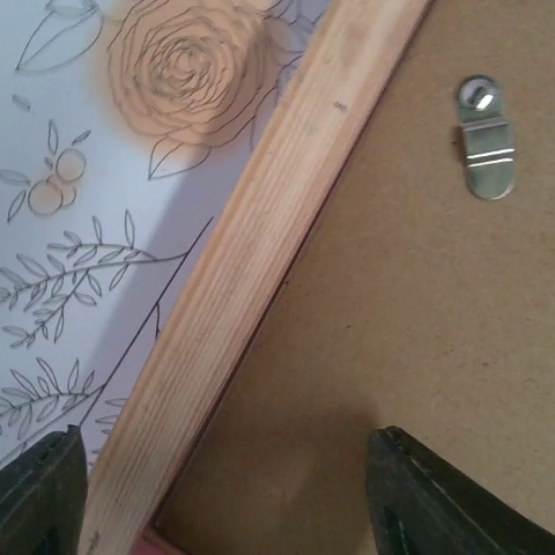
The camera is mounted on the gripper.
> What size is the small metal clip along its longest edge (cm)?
2.3cm
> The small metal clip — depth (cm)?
9.3cm
